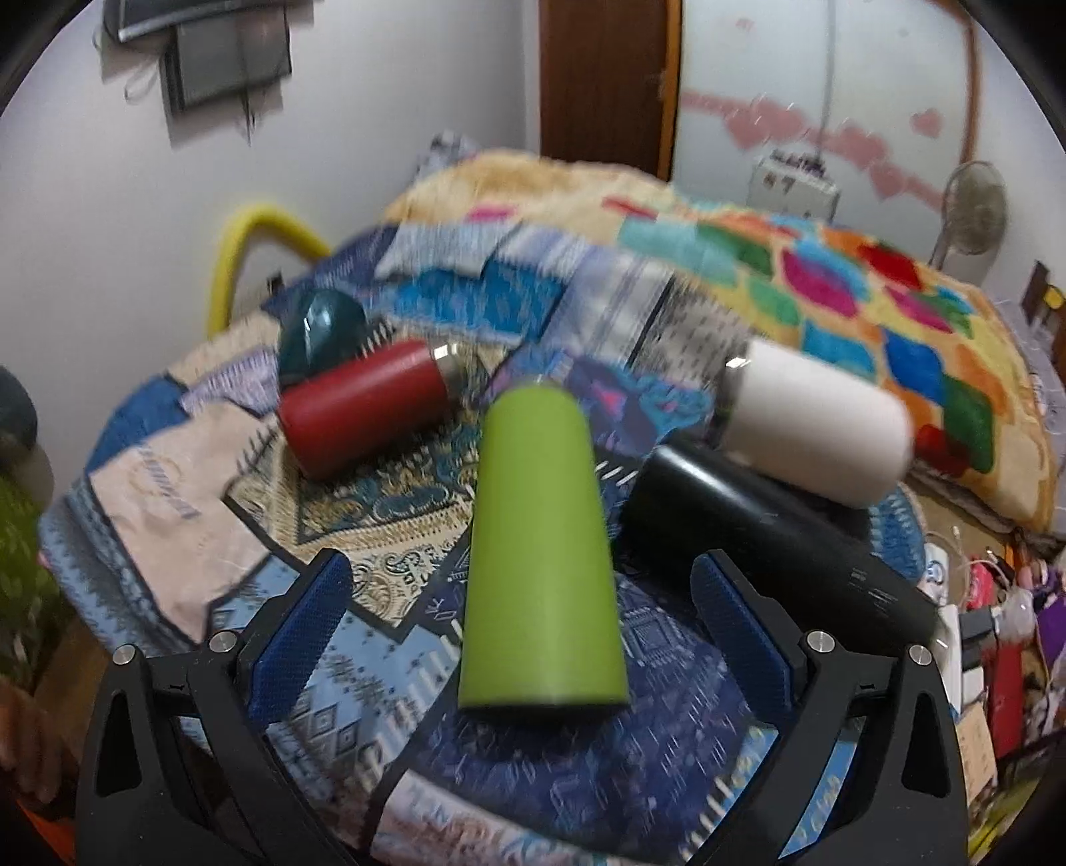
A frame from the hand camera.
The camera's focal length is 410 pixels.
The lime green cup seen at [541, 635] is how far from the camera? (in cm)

~12.9 cm

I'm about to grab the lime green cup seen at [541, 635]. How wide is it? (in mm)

~58 mm

